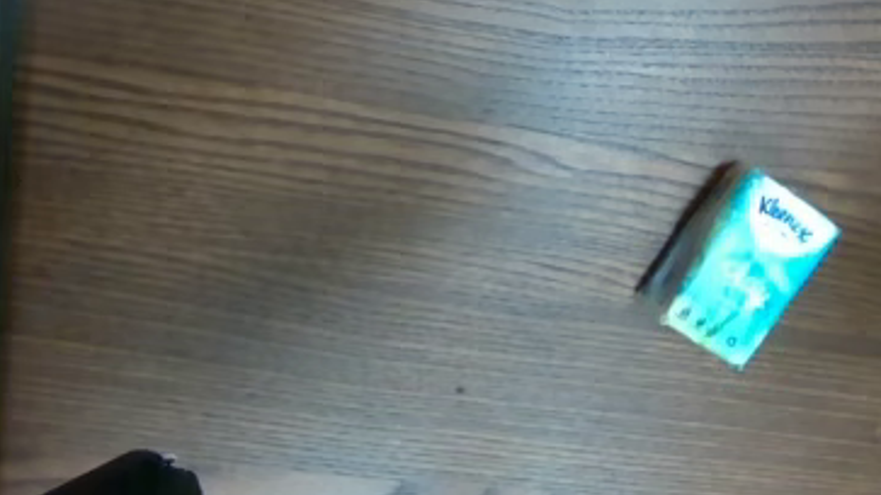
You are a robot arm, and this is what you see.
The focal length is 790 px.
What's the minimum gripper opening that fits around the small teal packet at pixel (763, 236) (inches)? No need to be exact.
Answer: ~2 in
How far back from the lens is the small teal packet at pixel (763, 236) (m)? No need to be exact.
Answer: ~0.32 m
